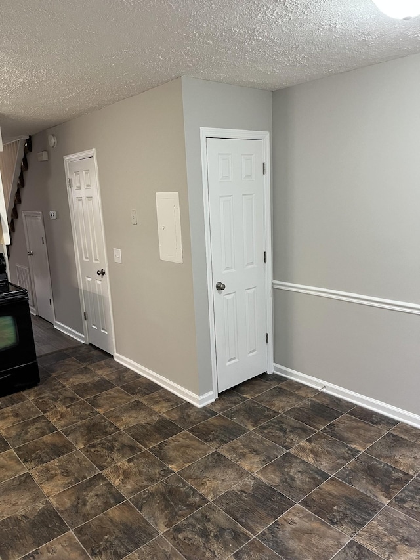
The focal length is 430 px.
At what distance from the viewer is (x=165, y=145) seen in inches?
120

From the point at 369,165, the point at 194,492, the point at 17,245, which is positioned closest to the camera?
the point at 194,492

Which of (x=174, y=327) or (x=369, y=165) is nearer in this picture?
(x=369, y=165)

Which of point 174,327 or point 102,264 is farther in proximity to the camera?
point 102,264

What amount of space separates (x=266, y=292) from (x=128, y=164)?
157 centimetres

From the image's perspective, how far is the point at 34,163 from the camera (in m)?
4.99

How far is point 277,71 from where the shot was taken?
9.00 ft

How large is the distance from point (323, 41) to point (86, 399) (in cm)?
305

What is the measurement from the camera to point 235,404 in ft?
10.9

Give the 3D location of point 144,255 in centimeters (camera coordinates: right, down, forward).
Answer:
(-55, -20, 357)

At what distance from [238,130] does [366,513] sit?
8.47 ft

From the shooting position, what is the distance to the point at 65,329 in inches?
204

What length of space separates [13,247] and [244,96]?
445 cm

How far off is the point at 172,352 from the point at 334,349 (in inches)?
50.9

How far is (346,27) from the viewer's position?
6.62ft

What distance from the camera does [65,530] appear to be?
7.04 feet

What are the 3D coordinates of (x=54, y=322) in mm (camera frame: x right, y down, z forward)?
(-1968, 533, 5398)

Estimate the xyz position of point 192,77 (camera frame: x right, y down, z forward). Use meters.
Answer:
(-0.12, -1.34, 2.82)

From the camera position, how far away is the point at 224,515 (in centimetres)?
219

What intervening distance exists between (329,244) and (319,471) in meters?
1.57

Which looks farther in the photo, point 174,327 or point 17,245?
point 17,245

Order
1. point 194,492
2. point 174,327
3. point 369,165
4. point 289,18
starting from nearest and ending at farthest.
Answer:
1. point 289,18
2. point 194,492
3. point 369,165
4. point 174,327

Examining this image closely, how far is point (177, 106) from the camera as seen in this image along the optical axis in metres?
2.88
